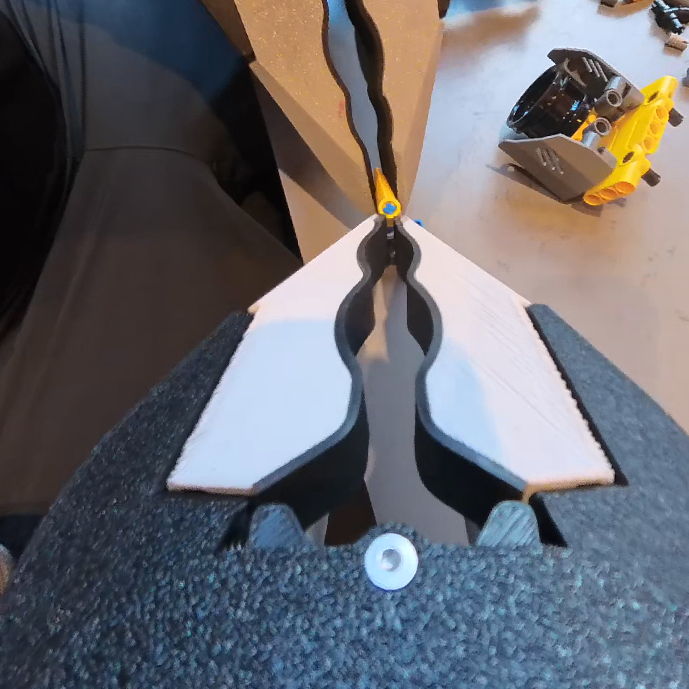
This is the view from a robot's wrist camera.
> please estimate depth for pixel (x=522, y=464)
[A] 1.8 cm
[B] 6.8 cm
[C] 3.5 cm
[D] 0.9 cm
[B]
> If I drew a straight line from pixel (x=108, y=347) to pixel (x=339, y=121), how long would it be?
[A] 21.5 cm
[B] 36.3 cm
[A]
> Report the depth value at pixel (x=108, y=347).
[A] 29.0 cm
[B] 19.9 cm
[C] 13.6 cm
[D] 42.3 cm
[A]
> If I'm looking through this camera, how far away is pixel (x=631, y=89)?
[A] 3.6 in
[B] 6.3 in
[B]
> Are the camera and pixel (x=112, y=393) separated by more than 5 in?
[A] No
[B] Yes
[B]
